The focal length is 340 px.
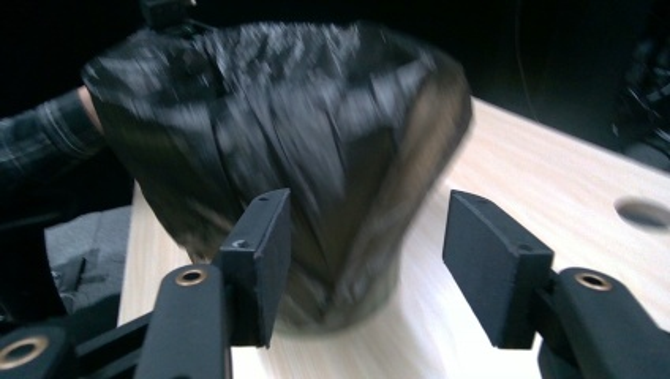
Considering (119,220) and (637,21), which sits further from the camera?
(119,220)

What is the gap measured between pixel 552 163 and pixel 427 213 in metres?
0.191

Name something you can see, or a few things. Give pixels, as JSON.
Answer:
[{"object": "bag", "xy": [277, 133]}]

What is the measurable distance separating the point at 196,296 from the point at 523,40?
1.746 m

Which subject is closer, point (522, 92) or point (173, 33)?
point (173, 33)

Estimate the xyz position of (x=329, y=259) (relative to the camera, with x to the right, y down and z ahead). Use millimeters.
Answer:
(-3, 41, 198)

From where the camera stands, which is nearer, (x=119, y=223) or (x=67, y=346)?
(x=67, y=346)

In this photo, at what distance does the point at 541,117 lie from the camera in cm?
156.8

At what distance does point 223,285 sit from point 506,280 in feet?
0.198

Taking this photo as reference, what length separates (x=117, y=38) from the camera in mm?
1057

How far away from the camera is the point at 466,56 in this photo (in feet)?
5.105

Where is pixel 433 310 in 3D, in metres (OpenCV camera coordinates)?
(0.085, 0.104, 0.293)

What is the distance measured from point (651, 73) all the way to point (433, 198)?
64.35 inches

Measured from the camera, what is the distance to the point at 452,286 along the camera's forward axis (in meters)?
0.310

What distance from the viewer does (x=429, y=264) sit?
334mm

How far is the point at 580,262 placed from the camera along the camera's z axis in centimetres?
31.4

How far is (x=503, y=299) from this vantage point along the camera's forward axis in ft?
0.245

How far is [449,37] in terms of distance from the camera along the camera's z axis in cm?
147.7
